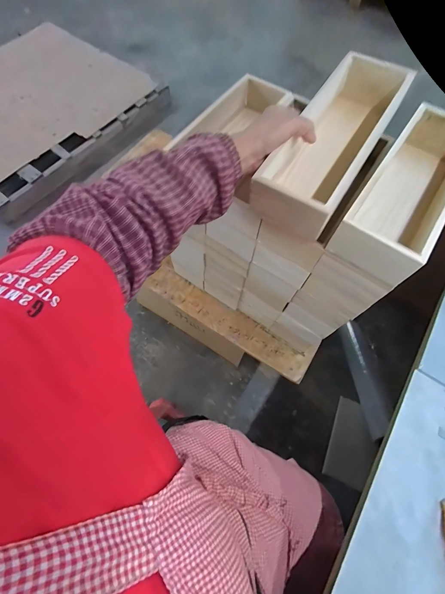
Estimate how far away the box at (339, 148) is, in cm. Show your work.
Opposite edges: (377, 59), (274, 224)
Physical size ≈ 27.5 cm
Size in the image = sqrt((377 - 274)^2 + (224 - 59)^2) = 195 px
Focal length ≈ 280 px
Distance = focal length * physical size / size in the image = 280 * 27.5 / 195 = 39.5 cm
